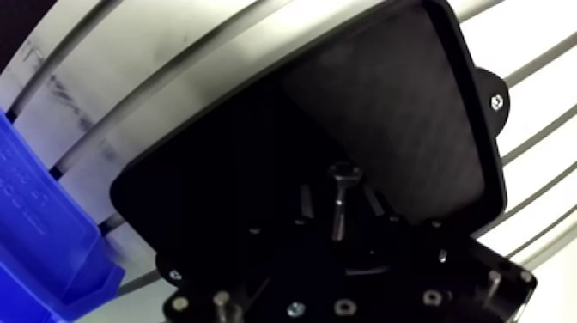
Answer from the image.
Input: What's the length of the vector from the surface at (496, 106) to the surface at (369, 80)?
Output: 77 millimetres.
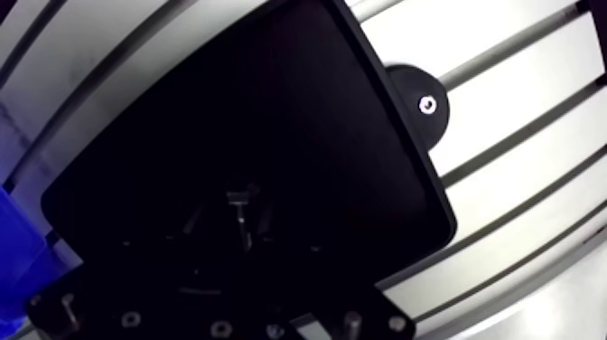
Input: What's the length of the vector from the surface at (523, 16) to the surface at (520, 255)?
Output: 159 millimetres.
